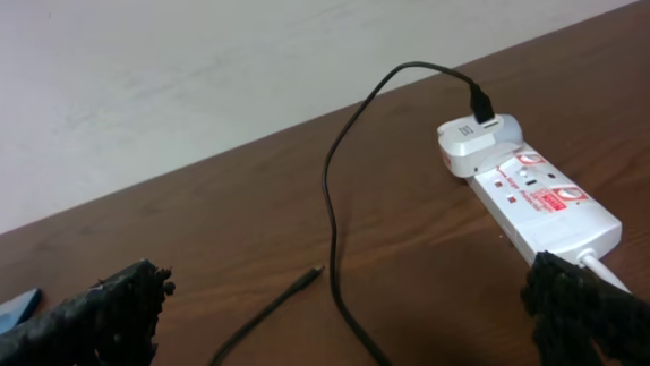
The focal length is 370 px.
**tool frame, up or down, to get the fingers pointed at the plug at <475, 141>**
In gripper coordinates, the vertical direction toward the plug at <475, 141> is down.

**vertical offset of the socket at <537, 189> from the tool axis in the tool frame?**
The up/down offset of the socket at <537, 189> from the tool axis, in gripper coordinates, is 6.8 cm down.

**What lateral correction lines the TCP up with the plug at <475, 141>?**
For the plug at <475, 141>: 12.5 cm to the right.

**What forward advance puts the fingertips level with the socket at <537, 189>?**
The socket at <537, 189>: 18.0 cm.

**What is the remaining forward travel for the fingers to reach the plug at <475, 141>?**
Approx. 23.9 cm.

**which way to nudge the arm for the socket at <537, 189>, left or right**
Right.

